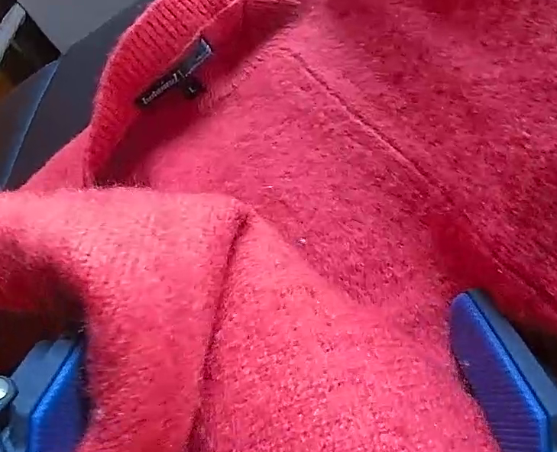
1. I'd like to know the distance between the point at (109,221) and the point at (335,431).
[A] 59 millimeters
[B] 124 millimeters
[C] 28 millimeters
[A] 59 millimeters
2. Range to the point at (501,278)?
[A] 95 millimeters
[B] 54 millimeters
[A] 95 millimeters
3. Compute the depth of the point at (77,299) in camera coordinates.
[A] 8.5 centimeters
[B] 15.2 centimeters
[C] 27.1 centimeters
[A] 8.5 centimeters
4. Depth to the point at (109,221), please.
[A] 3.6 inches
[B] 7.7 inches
[A] 3.6 inches
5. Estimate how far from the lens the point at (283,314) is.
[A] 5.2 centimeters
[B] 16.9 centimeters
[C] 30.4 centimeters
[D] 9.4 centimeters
[D] 9.4 centimeters
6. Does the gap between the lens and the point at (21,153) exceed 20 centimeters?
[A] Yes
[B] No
[A] Yes
